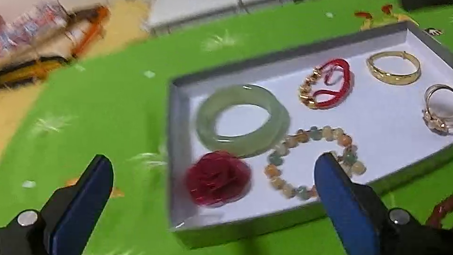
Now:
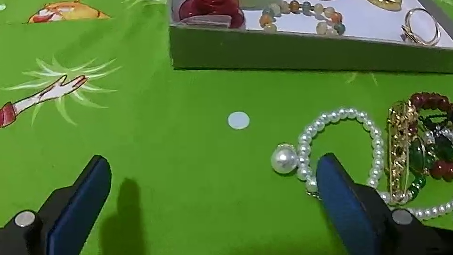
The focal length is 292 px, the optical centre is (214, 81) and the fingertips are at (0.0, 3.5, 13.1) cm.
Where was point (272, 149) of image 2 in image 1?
out of view
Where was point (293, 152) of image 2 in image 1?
out of view
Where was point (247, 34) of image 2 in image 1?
[248, 218]
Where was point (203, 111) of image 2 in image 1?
out of view
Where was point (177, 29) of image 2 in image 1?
[178, 232]
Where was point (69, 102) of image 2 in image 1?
out of view
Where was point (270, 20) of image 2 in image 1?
[276, 172]
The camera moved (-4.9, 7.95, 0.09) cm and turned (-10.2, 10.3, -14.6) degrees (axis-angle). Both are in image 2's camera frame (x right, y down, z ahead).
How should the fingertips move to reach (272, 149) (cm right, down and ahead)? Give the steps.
In image 1: out of view, so can't triangulate
Estimated depth: about 15.1 cm
Right of the camera = (x - centre x) * depth / focal length = (272 - 214) * 15.1 / 292 = 3.0 cm
Down from the camera = (y - centre y) * depth / focal length = (149 - 81) * 15.1 / 292 = 3.5 cm
From the fingertips = (right, down, depth) - fingertips = (3.0, 3.5, 15.1) - (0.0, 3.5, 13.1) = (3.0, 0.0, 2.0) cm
Between the fingers? no
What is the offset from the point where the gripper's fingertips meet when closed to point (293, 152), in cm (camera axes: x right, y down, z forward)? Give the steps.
In image 1: out of view, so can't triangulate
Estimated depth: about 13.9 cm
Right of the camera: about 4.0 cm
Down from the camera: about 3.6 cm
From the fingertips = (right, down, depth) - fingertips = (4.0, 3.6, 13.9) - (0.0, 3.5, 13.1) = (4.0, 0.1, 0.8) cm
Between the fingers? maybe
